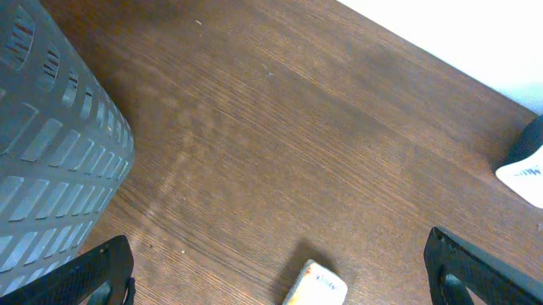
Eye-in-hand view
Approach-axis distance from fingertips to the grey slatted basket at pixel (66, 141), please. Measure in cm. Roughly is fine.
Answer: roughly 9 cm
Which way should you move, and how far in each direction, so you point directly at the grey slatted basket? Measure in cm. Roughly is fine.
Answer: 13 cm to the left, 0 cm up
